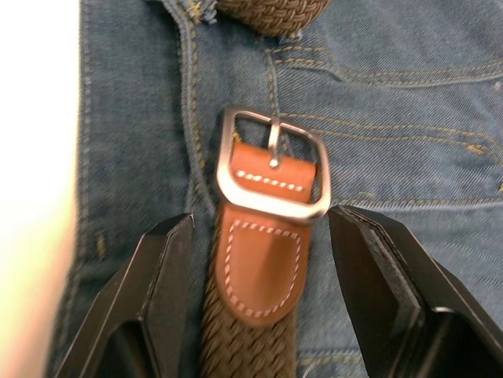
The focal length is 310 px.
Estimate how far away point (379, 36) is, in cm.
19.0
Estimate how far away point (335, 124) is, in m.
0.15
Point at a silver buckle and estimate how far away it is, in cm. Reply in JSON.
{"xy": [295, 212], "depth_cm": 11.1}
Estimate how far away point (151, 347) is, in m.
0.06
